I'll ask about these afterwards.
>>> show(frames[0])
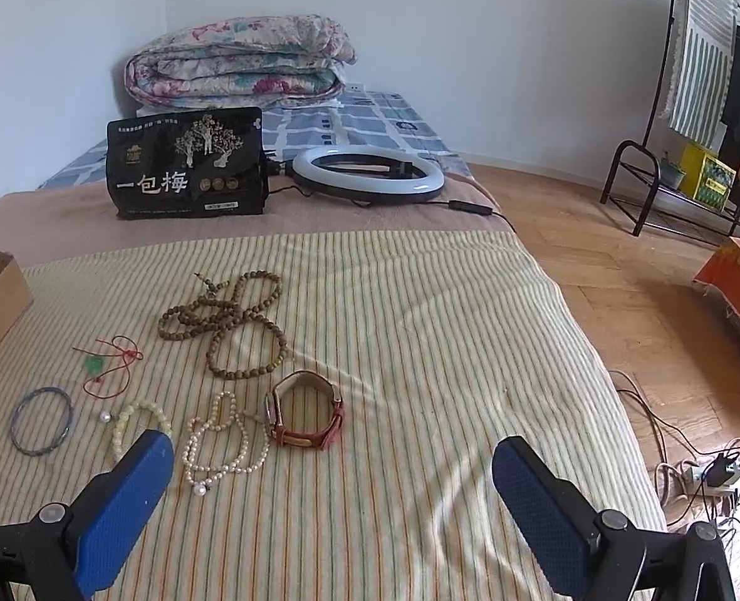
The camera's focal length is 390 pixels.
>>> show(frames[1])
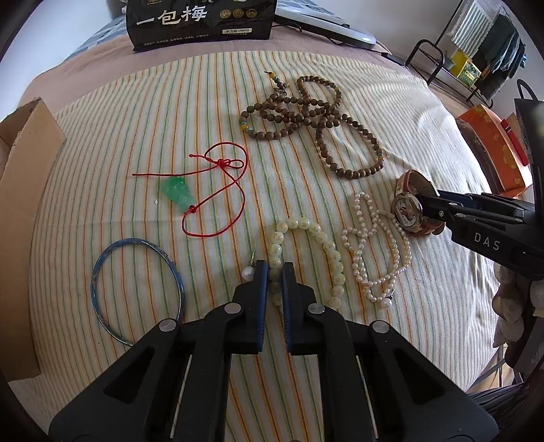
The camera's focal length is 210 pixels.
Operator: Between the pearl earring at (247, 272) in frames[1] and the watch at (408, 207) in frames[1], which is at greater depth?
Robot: That's the watch.
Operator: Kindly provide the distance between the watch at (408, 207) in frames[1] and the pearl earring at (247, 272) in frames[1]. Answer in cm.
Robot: My estimate is 13.1 cm.
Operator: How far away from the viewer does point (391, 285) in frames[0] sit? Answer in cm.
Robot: Somewhere near 40.3 cm.
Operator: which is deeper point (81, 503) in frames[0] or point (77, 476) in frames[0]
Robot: I'd go with point (77, 476) in frames[0].
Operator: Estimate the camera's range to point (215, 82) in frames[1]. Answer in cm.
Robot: Looks like 18.1 cm.
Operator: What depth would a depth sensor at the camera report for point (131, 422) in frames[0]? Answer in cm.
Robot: 24.6 cm or so.
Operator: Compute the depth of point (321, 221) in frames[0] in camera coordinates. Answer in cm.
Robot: Approximately 50.7 cm.
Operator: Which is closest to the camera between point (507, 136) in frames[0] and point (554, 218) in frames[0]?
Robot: Point (554, 218) in frames[0] is nearer the lens.
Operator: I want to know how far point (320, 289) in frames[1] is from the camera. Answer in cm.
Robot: Point (320, 289) in frames[1] sits about 12.3 cm away.
